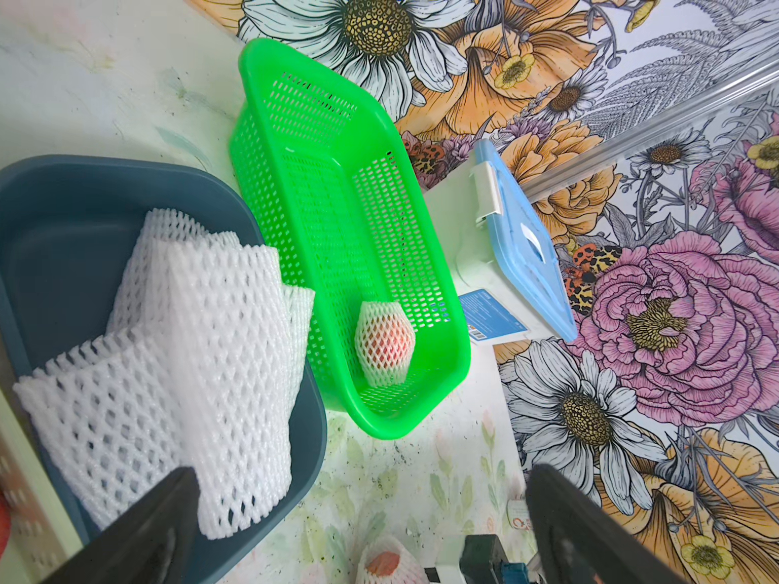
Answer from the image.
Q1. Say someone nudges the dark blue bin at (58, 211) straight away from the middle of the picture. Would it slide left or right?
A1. Left.

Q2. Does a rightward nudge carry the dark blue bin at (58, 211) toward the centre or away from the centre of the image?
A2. Toward the centre.

